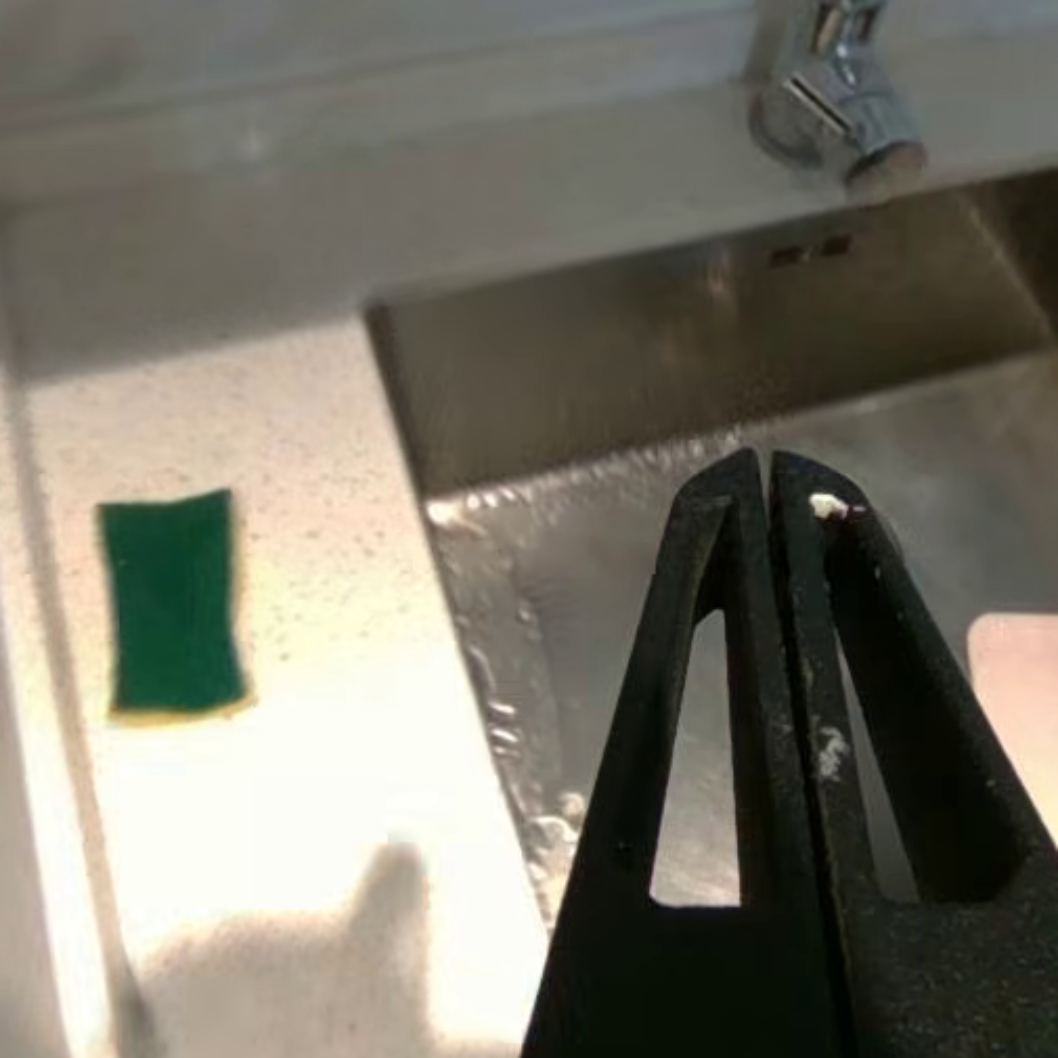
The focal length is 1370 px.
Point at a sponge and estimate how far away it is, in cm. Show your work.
Pixel: (166, 537)
Opposite edges: (114, 609), (231, 600)
Apparent size = √((231 - 114)² + (609 - 600)²) = 117 px
Real size ≈ 4.6 cm
Distance = focal length × real size / apparent size = 1370 × 4.6 / 117 = 53.9 cm
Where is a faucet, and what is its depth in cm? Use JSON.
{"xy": [828, 112], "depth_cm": 65.7}
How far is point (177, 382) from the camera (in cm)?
62.4
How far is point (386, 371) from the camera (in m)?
0.649
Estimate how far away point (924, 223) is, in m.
0.771
